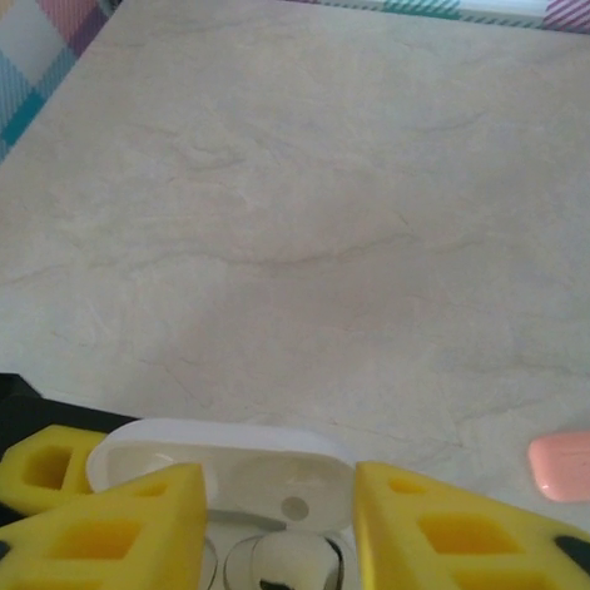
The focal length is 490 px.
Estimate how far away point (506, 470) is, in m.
0.353
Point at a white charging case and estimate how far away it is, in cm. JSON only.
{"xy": [273, 479], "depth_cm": 10.4}
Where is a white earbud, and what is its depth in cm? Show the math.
Pixel: (288, 564)
Edges: (226, 566), (341, 566)
Size in the image = 341 - 226 = 115 px
Actual size ≈ 2.4 cm
Depth = focal length × actual size / size in the image = 490 × 2.4 / 115 = 10.2 cm
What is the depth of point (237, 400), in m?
0.426
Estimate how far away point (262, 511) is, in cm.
10.7
